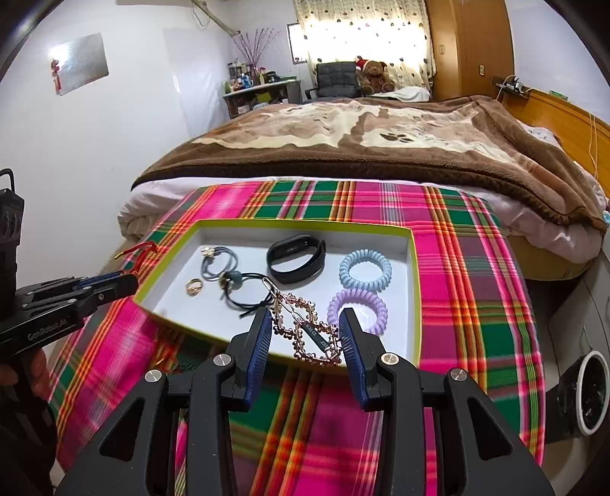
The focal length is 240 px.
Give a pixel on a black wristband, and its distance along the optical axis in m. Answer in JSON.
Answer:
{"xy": [296, 258], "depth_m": 0.264}

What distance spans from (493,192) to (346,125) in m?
0.73

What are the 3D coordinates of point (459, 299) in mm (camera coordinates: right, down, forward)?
(153, 42, 191)

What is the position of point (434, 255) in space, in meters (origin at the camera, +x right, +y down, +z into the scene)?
(0.147, -0.001, 0.235)

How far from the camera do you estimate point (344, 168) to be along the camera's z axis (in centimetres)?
48.6

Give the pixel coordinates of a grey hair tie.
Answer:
(217,262)

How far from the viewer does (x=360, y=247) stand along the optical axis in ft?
0.83

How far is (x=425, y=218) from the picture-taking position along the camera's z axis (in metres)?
0.28

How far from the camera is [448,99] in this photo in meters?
1.22

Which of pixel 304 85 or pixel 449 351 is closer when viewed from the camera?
pixel 449 351

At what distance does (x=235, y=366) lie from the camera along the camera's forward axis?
7.6cm

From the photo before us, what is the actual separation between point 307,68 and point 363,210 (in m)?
2.57

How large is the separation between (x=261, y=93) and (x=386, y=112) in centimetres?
160.2

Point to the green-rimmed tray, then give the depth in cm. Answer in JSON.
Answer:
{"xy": [414, 289], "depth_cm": 18.1}

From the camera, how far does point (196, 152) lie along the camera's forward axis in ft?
2.36

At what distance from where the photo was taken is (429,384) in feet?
0.22

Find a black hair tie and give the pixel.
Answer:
[243, 291]

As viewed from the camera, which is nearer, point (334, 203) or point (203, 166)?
point (334, 203)

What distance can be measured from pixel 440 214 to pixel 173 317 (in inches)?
14.19

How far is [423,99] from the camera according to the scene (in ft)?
5.31

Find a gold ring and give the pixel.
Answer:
[193, 286]

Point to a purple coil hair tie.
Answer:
(356, 309)

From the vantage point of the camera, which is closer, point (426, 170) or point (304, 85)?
point (426, 170)
